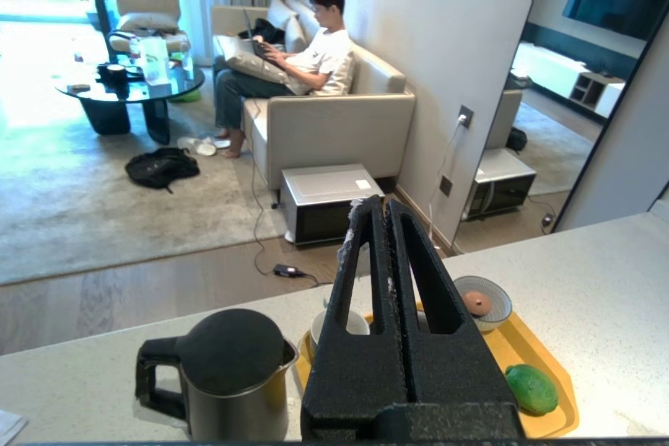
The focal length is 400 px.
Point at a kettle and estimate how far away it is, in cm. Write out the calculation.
Pixel: (234, 355)
Opposite edges: (135, 375), (284, 375)
Size in pixels = 284 − 135 = 149 px
Physical size ≈ 16.9 cm
Distance from the camera = focal length × physical size ÷ size in pixels = 400 × 16.9 ÷ 149 = 45.4 cm
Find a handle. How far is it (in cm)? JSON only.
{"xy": [157, 354], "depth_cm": 44.4}
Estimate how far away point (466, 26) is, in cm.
185.5
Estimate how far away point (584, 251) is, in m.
1.00
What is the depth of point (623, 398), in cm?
68.3
